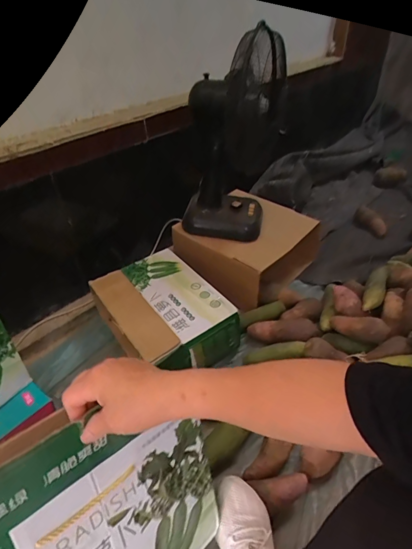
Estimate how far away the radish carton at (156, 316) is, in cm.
100.1
